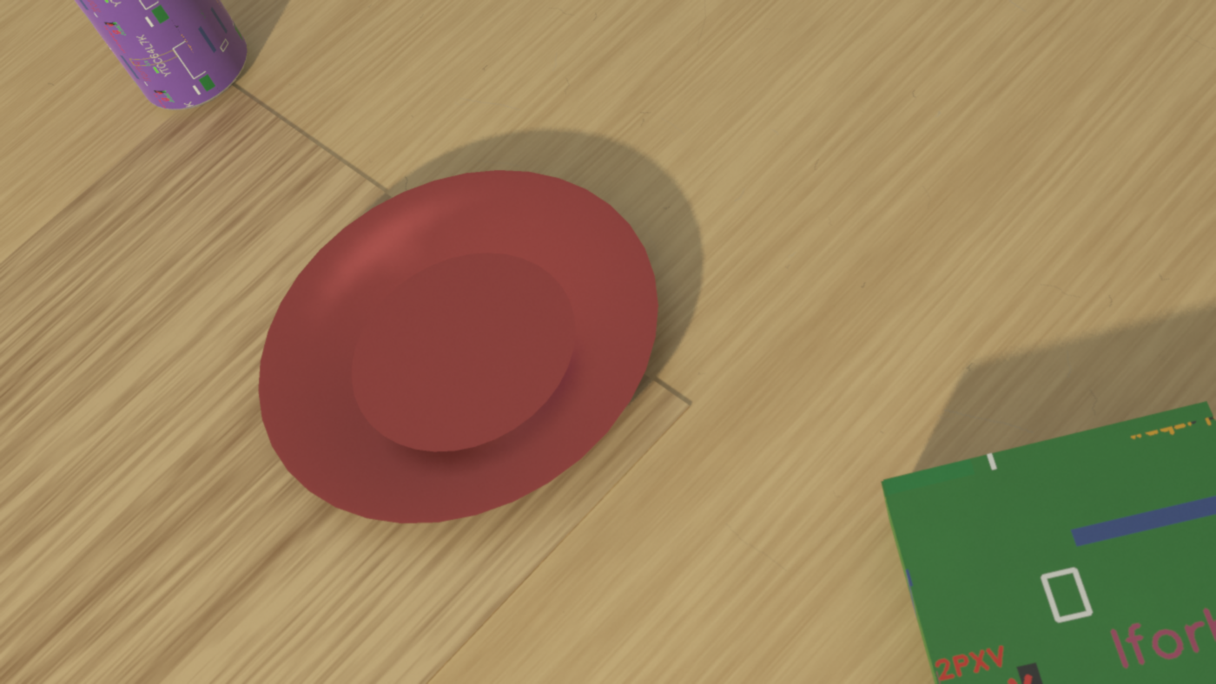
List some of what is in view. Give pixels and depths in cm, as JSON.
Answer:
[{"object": "plate", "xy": [458, 346], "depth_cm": 70.3}]

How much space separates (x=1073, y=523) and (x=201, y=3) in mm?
537

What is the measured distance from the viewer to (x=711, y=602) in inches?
23.80

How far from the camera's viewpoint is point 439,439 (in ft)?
2.218

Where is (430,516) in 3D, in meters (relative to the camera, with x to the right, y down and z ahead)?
(-0.077, 0.076, 0.640)

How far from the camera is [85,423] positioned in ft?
2.428

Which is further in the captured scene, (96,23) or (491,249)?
(96,23)

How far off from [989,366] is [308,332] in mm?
321

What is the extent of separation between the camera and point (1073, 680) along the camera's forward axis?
51.8cm

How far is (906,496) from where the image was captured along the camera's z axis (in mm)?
572

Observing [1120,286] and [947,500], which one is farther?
[1120,286]

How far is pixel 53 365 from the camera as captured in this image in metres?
0.767

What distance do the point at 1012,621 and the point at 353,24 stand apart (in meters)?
0.521

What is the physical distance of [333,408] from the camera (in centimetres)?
69.6

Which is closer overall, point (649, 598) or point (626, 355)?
point (649, 598)

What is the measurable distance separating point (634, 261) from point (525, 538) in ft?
0.460

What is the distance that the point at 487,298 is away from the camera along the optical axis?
71.4cm

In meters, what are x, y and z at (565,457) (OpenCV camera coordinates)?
(-0.019, 0.050, 0.640)
